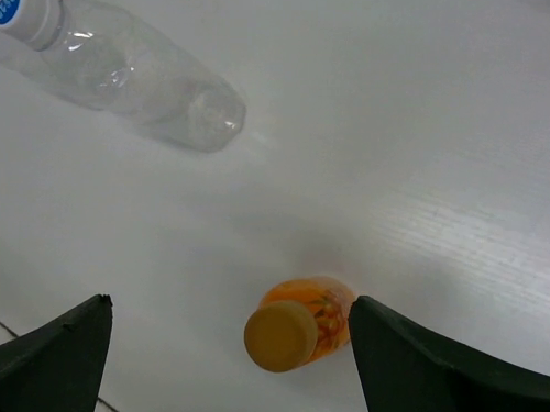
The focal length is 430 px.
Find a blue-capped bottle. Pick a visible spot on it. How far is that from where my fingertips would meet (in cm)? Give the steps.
Where the fingertips would meet: at (229, 306), depth: about 14.9 cm
Blue-capped bottle: at (111, 63), depth: about 25.7 cm
Forward = object depth - fingertip depth = 25.7 - 14.9 = 10.8 cm
Right of the fingertips: about -7.3 cm
Down from the fingertips: about -13.0 cm
Total distance = sqrt(forward^2 + right^2 + down^2) = sqrt(10.8^2 + (-7.3)^2 + (-13.0)^2) = 18.4 cm
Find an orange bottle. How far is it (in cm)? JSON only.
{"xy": [297, 326], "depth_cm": 24.1}
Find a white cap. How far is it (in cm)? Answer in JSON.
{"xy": [25, 10], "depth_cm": 21.3}
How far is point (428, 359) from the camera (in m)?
0.090
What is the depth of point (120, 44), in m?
0.256
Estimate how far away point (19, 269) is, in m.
0.498
